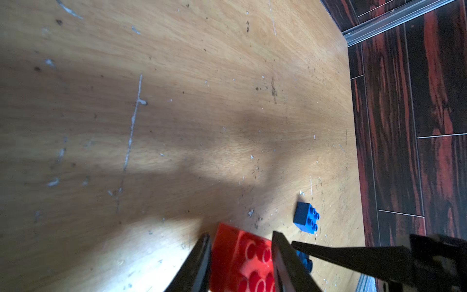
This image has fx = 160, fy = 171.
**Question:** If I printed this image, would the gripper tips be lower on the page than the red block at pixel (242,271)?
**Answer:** No.

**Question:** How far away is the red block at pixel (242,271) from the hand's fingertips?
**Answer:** 1.4 cm.

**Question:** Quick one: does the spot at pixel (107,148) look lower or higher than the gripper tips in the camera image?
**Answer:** Higher.

